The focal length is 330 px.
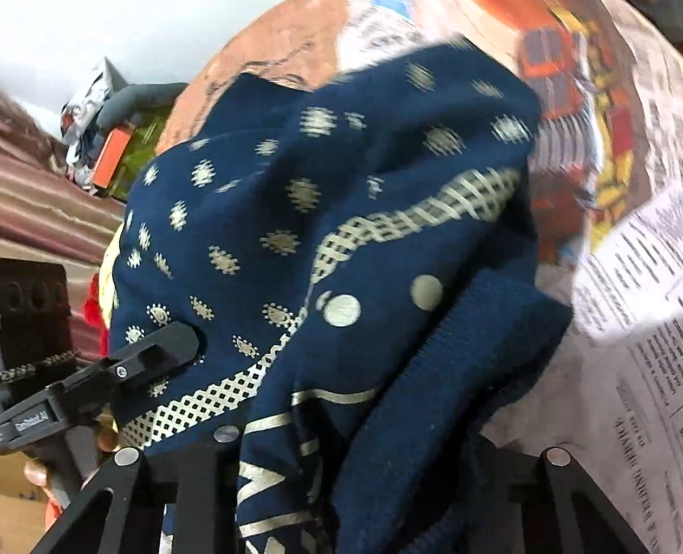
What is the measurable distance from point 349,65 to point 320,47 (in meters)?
0.13

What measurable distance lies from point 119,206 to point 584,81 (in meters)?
1.89

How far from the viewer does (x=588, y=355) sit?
4.20 inches

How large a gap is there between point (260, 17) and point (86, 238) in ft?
4.96

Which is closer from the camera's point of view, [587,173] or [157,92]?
[587,173]

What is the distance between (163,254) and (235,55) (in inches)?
18.93

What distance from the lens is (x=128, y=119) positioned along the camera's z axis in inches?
44.42

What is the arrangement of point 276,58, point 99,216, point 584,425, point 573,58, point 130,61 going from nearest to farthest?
point 584,425 < point 573,58 < point 276,58 < point 130,61 < point 99,216

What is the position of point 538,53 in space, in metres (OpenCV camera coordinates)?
(0.162, -0.186, 0.192)

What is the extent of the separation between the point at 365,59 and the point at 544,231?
22.5 centimetres

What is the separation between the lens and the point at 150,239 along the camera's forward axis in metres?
0.11

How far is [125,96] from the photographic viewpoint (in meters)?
1.07

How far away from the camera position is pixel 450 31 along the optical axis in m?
0.22

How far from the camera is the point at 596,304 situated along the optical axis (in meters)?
0.11

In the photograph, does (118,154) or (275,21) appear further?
(118,154)

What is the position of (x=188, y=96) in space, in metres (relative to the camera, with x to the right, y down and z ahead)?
(-0.259, -0.312, 0.465)

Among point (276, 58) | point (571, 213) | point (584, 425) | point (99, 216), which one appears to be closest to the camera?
point (584, 425)

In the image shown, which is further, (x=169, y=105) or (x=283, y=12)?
(x=169, y=105)

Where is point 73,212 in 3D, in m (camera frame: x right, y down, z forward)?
(-1.371, -0.352, 1.279)

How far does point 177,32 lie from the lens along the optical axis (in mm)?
988

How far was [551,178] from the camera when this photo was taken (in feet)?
0.51

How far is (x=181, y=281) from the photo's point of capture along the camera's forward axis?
0.366ft

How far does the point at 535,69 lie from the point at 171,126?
0.53m
